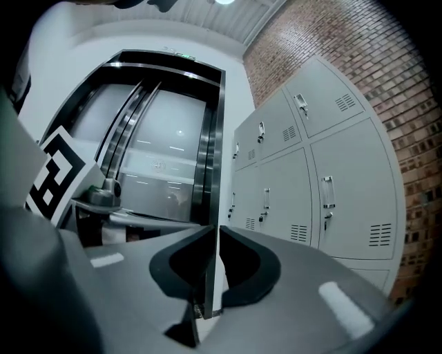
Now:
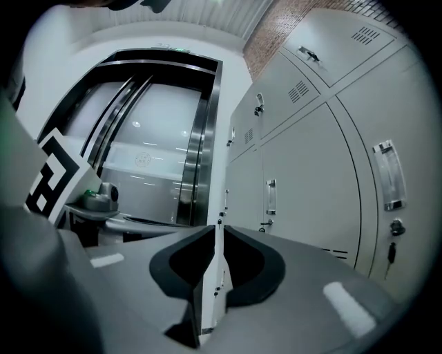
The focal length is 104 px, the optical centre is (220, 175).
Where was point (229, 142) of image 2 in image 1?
[235, 155]
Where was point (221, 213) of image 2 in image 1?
[230, 210]
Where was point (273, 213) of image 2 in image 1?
[268, 208]
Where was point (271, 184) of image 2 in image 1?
[267, 191]
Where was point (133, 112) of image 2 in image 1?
[144, 119]
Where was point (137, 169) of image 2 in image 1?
[153, 173]
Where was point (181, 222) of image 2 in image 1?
[194, 220]
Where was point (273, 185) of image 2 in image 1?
[267, 191]
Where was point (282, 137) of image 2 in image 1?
[275, 163]
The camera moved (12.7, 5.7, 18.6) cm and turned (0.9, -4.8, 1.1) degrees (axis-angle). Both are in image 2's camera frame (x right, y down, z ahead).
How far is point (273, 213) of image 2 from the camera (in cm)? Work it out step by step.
Same point in image 1: (268, 208)
Lens distortion: too large to triangulate
Estimated depth ~ 27.6 cm
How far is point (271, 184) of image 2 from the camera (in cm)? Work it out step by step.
Same point in image 1: (267, 191)
Lens distortion: small
Corrected for the turn = (267, 191) rotated by (-0.9, 4.8, -1.1) degrees = (278, 192)
Disparity in y = 192 - 184 = 8 px, too small to triangulate
Estimated depth ~ 30.8 cm
